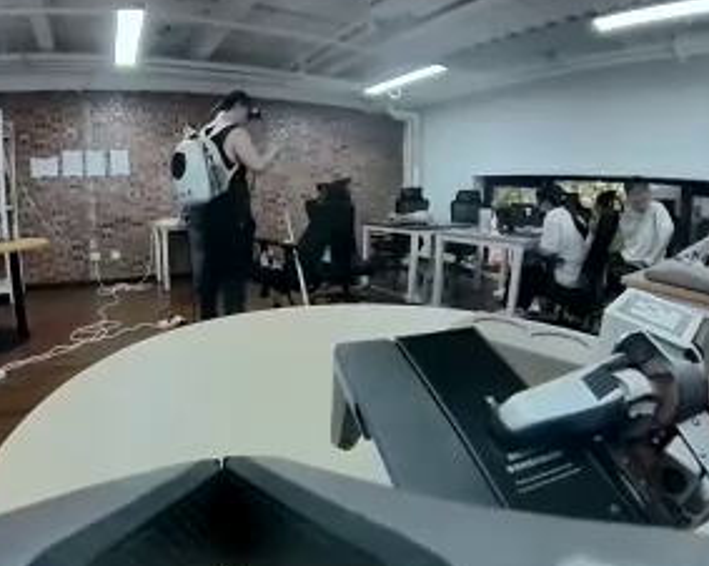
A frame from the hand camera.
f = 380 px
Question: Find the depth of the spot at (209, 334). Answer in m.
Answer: Approx. 0.63 m.

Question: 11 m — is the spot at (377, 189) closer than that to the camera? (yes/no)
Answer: Yes.

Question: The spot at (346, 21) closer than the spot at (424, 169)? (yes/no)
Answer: Yes.

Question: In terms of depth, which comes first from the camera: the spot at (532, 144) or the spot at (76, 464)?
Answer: The spot at (76, 464).

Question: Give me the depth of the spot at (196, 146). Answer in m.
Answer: Approx. 1.96 m.

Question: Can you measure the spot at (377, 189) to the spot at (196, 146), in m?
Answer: Approx. 4.05 m.

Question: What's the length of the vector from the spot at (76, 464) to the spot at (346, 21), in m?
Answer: Approx. 4.48 m.

